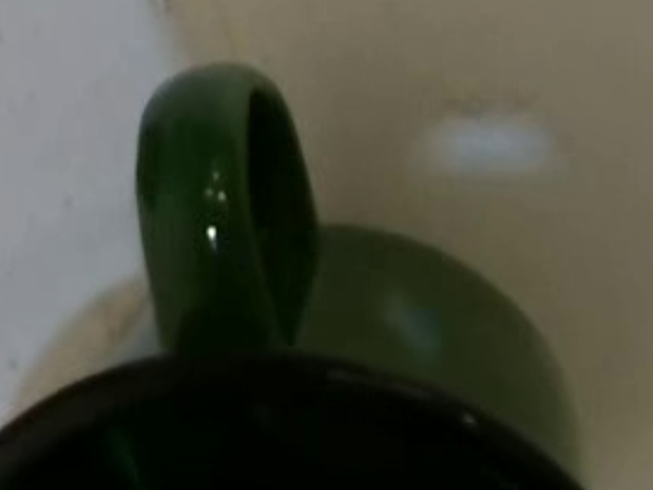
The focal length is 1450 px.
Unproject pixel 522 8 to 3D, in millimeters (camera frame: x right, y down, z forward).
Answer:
(28, -34, 214)

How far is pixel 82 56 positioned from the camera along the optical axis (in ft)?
0.730

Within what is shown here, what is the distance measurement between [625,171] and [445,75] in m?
0.031

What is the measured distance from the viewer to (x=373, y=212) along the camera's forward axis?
8.87 inches

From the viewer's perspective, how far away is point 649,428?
0.232 metres

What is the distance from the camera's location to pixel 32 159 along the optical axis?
228 millimetres

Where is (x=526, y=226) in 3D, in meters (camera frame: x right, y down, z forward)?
(0.031, -0.003, 0.224)

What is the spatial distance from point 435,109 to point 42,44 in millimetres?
60

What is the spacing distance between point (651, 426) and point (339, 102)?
0.072m

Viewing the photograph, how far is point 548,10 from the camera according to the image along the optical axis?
8.42 inches

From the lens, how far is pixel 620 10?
21.3cm

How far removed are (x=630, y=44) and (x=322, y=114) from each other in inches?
1.82

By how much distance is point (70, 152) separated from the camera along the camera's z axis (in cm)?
22.7

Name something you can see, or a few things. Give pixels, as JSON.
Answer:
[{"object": "green mug", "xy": [375, 311]}]

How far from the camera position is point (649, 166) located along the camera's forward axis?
0.219 meters
